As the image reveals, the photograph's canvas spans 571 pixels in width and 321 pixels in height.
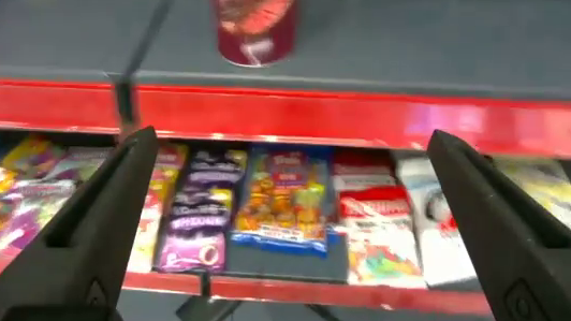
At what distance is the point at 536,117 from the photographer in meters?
0.257

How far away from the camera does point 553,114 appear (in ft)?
0.839

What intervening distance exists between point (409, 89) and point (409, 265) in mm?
417

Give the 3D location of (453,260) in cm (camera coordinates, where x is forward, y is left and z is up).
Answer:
(59.3, -27.6, -16.5)

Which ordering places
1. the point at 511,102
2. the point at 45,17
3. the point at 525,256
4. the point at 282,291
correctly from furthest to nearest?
the point at 282,291
the point at 45,17
the point at 511,102
the point at 525,256

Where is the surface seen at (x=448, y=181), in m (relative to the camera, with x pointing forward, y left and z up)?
(0.119, -0.054, -0.007)

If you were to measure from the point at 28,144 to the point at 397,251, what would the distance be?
30.09 inches

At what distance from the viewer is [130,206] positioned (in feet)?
0.327

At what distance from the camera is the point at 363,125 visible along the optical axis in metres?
0.261

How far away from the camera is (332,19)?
0.317 meters

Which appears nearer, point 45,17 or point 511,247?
point 511,247

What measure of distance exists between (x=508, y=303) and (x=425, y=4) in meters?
0.317

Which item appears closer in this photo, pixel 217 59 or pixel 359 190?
pixel 217 59

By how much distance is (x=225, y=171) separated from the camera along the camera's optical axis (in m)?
0.679

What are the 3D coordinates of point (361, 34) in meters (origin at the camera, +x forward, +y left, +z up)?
(0.302, -0.064, 0.107)

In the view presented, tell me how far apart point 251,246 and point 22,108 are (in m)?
0.407

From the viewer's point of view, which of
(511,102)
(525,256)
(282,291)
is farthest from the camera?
(282,291)

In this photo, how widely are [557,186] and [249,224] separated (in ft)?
1.926

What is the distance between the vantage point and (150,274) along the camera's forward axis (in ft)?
1.901

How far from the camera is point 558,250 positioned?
82 millimetres

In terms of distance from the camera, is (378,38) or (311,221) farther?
(311,221)

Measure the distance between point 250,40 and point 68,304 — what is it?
21.8 centimetres

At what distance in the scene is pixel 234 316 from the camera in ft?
2.971
